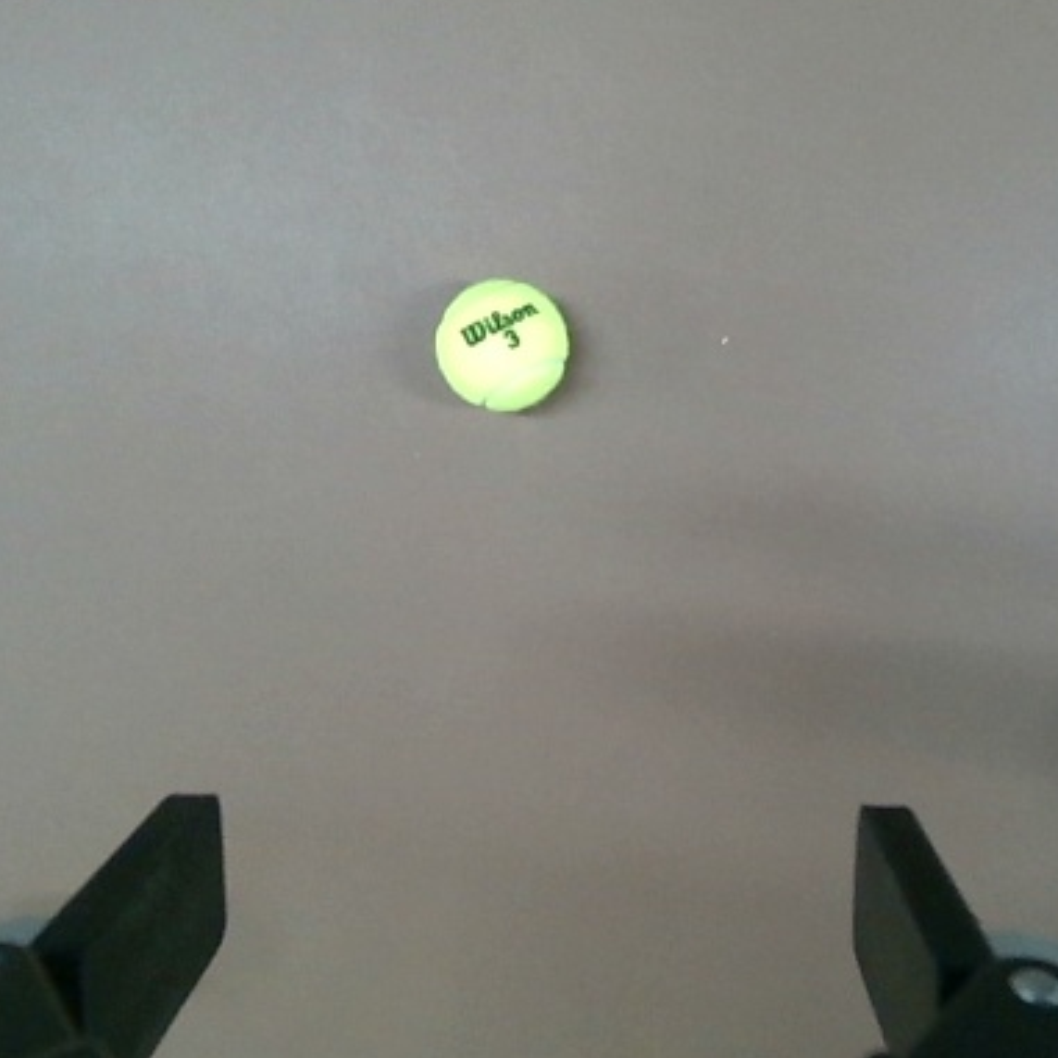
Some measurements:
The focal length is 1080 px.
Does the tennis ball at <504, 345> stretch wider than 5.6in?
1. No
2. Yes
1
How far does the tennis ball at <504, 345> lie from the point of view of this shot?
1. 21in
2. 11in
1
